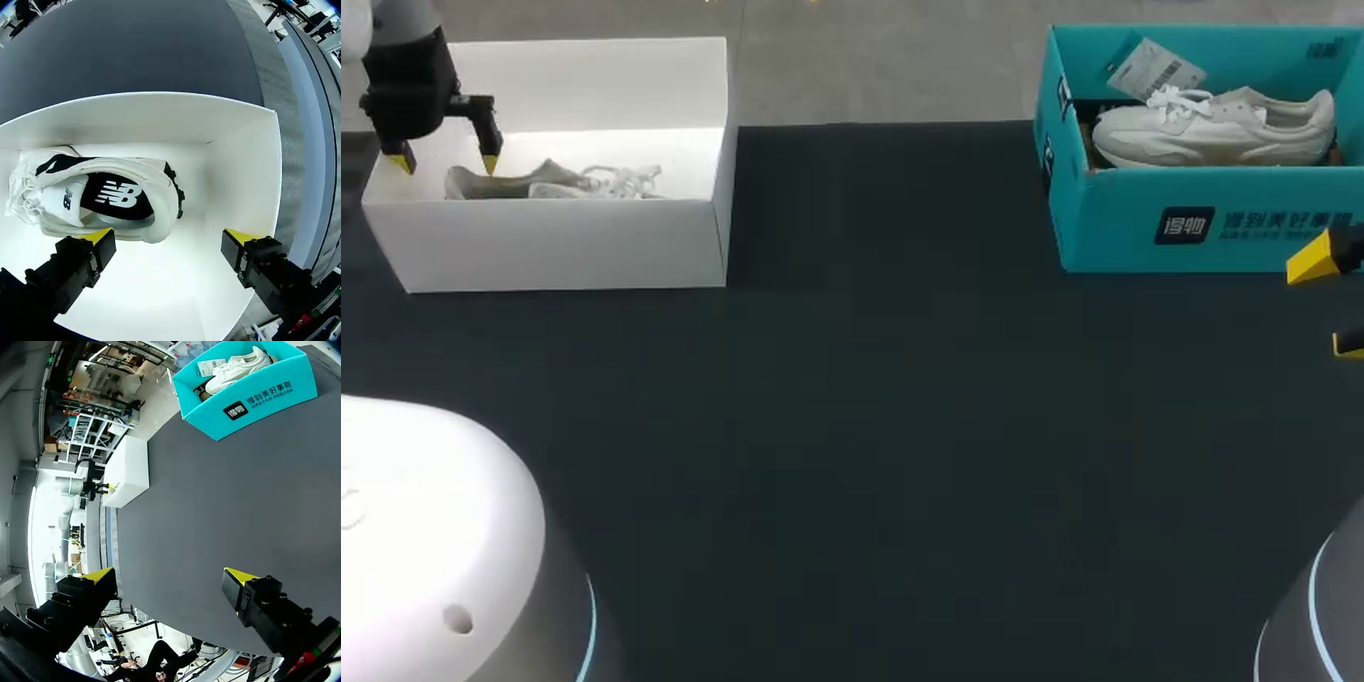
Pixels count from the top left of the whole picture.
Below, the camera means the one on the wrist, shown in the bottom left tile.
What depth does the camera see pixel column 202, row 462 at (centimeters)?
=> 48.2 cm from the camera.
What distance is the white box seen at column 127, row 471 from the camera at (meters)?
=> Approximately 0.663 m.
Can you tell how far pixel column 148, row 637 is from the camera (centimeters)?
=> Depth: 200.8 cm.
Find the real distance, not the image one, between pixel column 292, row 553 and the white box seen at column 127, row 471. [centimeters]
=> Looks like 69.2 cm.
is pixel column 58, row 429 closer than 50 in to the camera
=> No
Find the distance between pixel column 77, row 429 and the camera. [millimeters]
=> Roughly 2794 mm.
